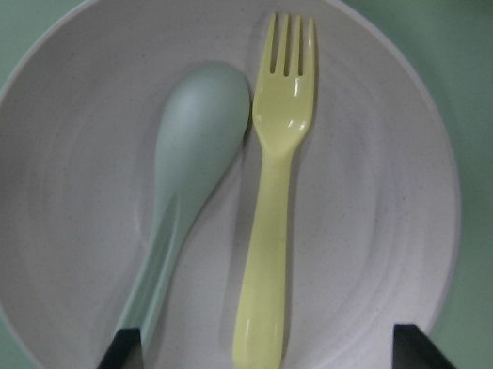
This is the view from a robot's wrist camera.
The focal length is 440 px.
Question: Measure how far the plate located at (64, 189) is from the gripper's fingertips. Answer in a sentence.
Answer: The fingertips are 11 cm from the plate located at (64, 189).

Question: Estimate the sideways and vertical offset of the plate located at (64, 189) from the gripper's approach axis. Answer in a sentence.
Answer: To center the plate located at (64, 189) on the tool axis, the gripper moves 9 cm to the left and 5 cm up.

